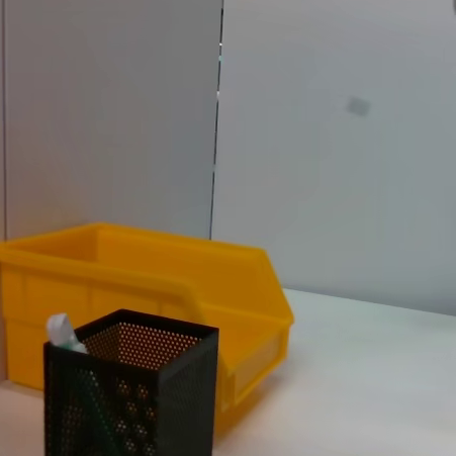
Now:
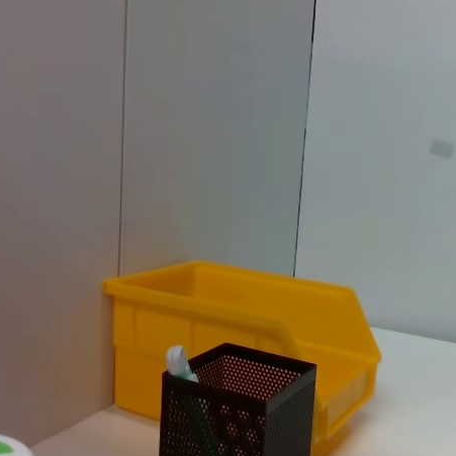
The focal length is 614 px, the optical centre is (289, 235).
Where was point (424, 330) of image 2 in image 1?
[340, 290]
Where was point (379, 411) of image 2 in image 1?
[292, 372]
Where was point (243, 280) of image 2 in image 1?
[148, 243]
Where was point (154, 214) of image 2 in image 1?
[45, 173]
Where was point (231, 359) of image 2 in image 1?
[127, 326]
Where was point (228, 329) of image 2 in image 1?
[128, 295]
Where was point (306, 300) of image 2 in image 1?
[216, 263]
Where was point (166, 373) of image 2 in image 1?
[48, 344]
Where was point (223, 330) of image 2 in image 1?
[123, 296]
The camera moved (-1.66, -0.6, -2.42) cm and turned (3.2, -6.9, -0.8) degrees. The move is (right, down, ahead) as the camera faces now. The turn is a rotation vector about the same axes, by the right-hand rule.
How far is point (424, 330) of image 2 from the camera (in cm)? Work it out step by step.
Same point in image 1: (340, 290)
Lens distortion: small
Without the rotation = (340, 290) rotated by (-3.2, 6.9, 0.8) degrees = (415, 327)
Shift in x = 415 - 424 = -9 px, too small to triangulate
Depth by eye ~ 87.6 cm
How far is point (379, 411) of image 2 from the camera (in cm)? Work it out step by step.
Same point in image 1: (292, 372)
Lens distortion: small
Without the rotation = (292, 372) rotated by (-3.2, 6.9, 0.8) degrees = (365, 410)
Shift in x = 365 - 379 = -14 px
Pixels from centre = 365 - 289 = 76 px
Depth = (focal length * move right - pixels from centre * move ahead) / shift = (614 * (-1.66) - 76 * (-2.42)) / (-14) = (-1019.24 - (-183.92)) / (-14) = -835.32 / (-14) = 59.7 cm
